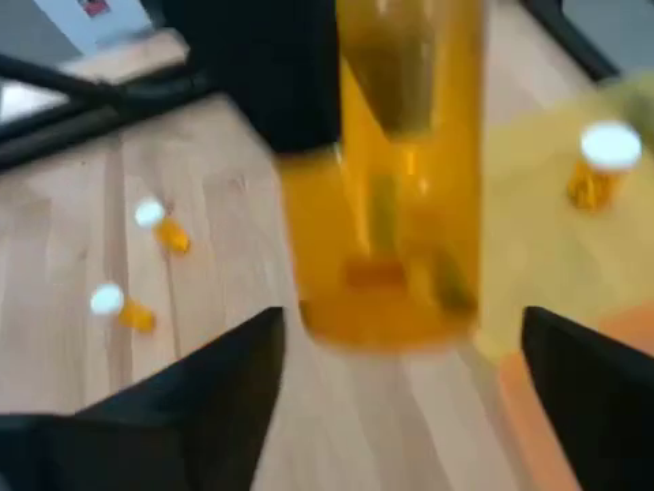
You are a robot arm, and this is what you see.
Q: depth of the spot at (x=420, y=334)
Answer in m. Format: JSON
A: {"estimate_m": 0.089}
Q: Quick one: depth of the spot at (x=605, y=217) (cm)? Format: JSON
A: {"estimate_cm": 37.8}
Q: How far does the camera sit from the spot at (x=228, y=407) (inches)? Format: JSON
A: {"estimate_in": 2.9}
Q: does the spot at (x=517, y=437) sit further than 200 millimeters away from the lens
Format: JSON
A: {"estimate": true}
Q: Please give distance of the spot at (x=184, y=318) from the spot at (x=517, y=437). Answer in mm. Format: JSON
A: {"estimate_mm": 307}
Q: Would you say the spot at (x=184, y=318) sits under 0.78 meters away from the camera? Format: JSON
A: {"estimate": true}
